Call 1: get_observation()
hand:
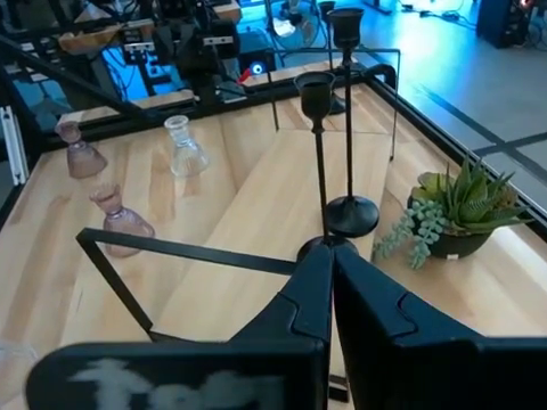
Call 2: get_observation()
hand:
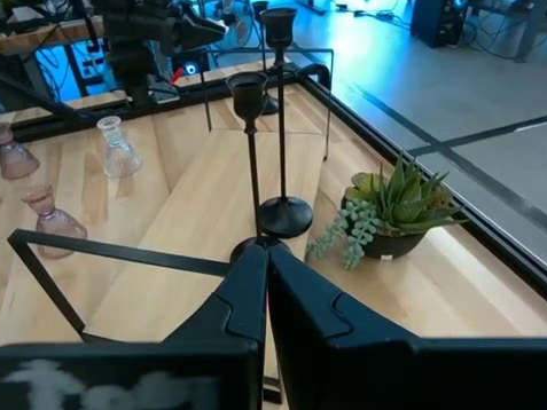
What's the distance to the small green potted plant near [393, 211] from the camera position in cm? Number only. 40.9
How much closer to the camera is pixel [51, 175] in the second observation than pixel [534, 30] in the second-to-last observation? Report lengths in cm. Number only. 249.0
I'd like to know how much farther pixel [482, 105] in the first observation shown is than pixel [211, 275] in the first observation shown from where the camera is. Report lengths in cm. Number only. 193.7
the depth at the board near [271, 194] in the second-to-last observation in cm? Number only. 51.4
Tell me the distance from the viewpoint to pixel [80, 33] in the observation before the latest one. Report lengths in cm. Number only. 160.4
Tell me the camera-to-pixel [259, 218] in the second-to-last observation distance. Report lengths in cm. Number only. 48.0
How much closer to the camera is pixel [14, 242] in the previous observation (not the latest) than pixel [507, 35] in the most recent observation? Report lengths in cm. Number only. 271.5
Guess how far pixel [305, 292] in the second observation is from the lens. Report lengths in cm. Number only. 7.7
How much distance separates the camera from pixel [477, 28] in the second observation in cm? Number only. 348.6
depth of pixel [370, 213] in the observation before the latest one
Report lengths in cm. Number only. 44.0
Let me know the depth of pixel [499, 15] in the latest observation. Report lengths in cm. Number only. 332.8
